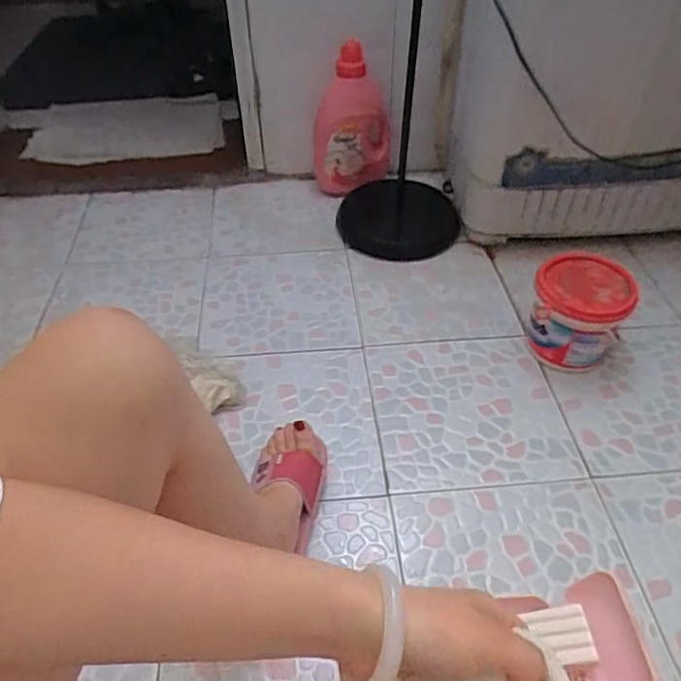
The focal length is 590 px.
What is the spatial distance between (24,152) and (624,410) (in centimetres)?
126.3

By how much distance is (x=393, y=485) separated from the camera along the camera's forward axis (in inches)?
32.91

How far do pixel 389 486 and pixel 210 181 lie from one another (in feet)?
2.589

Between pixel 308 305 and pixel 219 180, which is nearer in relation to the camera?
pixel 308 305

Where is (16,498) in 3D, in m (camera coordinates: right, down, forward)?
(-0.162, 0.078, 0.293)

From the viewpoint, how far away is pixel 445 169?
134.7cm

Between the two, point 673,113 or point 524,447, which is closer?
point 524,447

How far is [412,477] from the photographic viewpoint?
0.846m

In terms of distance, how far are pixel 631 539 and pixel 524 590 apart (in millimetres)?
173

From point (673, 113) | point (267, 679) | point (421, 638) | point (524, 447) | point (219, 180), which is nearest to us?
point (421, 638)

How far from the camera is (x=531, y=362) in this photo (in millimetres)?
982

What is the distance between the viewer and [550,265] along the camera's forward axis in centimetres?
94.8

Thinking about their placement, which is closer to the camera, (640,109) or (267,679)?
(267,679)

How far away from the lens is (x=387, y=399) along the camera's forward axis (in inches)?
36.68

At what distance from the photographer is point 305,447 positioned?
0.799 meters

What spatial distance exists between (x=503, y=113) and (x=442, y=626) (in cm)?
109.5

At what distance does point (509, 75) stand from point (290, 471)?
849mm

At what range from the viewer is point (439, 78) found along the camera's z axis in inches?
49.41

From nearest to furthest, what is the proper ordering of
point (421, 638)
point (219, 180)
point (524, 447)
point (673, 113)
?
point (421, 638), point (524, 447), point (673, 113), point (219, 180)

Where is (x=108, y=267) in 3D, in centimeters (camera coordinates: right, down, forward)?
(-43.1, -13.6, 109.3)

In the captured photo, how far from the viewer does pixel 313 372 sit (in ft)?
3.201

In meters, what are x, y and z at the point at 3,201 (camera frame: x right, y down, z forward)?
(-0.673, -0.278, 1.177)

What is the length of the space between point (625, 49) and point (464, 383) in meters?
0.632
